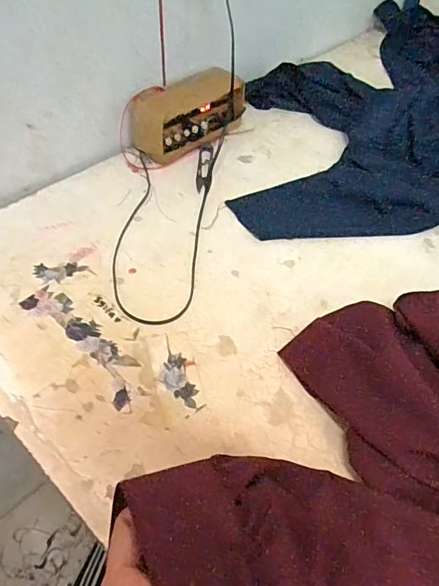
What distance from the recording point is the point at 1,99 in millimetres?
554

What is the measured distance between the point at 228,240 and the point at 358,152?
10.98 inches

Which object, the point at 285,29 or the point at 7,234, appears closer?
the point at 7,234

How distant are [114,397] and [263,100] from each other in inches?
22.99

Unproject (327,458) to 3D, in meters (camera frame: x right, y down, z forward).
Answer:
(0.100, 0.153, 0.421)

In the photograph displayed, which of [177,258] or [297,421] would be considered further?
[177,258]

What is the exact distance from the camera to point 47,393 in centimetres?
45.4

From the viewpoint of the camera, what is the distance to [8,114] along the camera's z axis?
0.569 metres

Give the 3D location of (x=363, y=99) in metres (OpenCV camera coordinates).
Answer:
(0.247, -0.332, 0.782)

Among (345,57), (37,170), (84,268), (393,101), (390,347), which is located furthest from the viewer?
(345,57)

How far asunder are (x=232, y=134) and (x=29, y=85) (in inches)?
12.56

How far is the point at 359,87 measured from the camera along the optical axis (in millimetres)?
796

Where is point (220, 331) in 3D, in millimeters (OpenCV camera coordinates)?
(1, 43, 508)

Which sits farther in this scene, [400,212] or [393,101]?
[393,101]

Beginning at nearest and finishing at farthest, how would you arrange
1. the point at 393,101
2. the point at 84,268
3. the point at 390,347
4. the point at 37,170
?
the point at 390,347 < the point at 84,268 < the point at 37,170 < the point at 393,101

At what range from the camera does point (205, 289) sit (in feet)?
1.788

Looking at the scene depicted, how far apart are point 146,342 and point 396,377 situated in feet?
0.834

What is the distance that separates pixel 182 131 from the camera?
701 millimetres

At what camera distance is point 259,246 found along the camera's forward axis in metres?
0.595

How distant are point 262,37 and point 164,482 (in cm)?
95.9

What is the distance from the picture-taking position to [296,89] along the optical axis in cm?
79.9

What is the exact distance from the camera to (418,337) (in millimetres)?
436

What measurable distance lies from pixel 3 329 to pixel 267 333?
0.292 m
